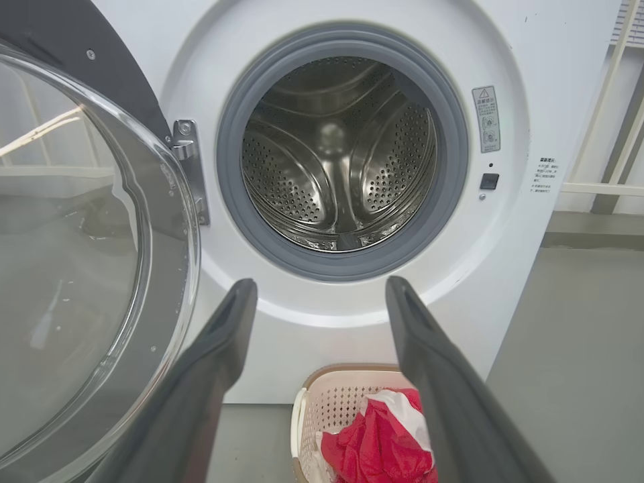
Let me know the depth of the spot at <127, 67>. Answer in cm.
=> About 25.8 centimetres
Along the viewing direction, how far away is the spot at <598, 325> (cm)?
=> About 96.3 centimetres
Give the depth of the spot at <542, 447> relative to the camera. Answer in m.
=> About 0.570 metres
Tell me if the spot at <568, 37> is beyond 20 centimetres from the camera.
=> Yes
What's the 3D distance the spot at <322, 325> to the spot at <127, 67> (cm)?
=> About 41.7 centimetres
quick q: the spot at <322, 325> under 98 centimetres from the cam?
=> Yes
